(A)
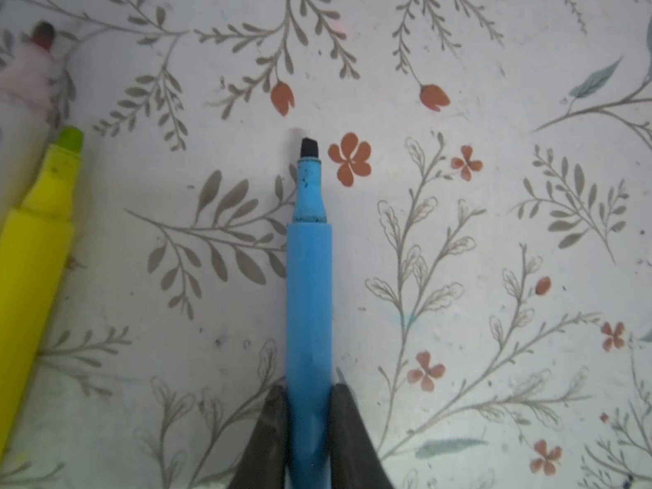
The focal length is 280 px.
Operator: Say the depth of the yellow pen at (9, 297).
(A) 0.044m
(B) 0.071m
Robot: B
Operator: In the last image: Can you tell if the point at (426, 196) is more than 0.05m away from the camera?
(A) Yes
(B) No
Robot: A
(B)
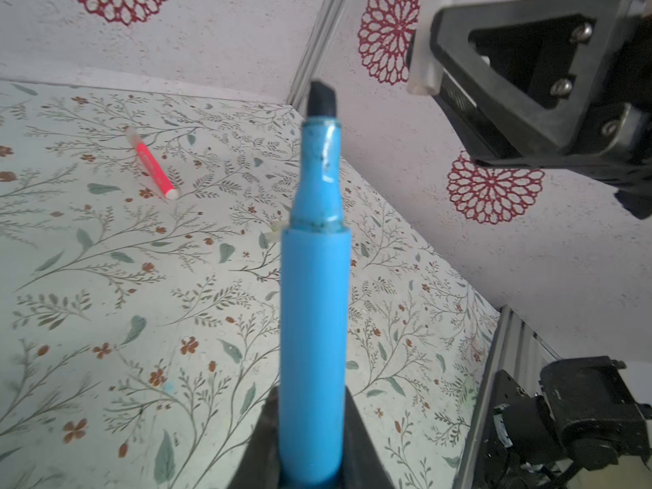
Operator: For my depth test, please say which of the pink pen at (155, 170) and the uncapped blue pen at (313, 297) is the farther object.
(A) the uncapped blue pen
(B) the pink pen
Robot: B
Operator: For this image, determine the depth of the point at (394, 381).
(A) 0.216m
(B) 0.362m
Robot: B
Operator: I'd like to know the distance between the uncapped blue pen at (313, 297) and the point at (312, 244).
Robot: 0.010m.
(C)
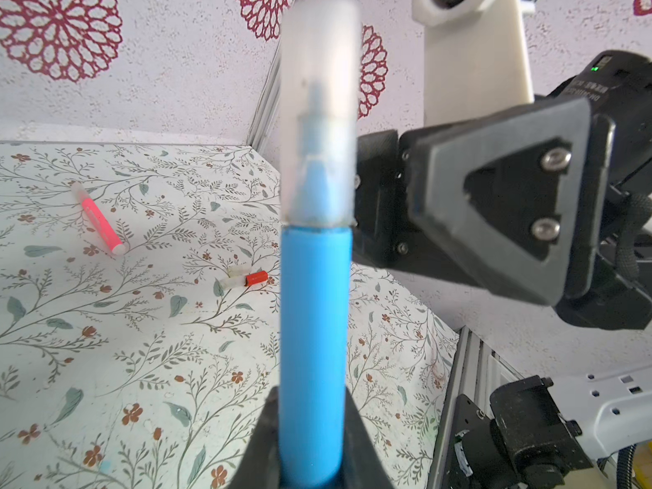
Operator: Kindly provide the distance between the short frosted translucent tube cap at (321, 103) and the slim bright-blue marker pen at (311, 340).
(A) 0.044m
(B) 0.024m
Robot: A
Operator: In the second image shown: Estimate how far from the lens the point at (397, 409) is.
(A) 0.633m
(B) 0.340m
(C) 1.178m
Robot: B
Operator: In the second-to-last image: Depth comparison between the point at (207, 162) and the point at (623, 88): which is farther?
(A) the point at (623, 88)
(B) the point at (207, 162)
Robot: B
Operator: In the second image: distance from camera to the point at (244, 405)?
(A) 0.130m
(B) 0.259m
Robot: B
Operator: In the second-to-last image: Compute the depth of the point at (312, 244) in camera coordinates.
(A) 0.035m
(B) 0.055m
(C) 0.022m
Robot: B
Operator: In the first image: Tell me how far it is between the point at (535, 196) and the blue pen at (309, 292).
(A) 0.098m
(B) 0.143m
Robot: A
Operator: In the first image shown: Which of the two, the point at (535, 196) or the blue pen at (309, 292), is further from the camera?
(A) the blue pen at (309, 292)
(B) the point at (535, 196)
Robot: B
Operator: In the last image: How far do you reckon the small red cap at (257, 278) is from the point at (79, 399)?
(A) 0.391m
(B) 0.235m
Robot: B
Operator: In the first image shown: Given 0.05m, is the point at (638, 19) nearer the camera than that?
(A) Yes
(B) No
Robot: B
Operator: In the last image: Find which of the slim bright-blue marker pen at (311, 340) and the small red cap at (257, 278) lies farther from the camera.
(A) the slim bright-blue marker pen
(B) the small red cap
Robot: B
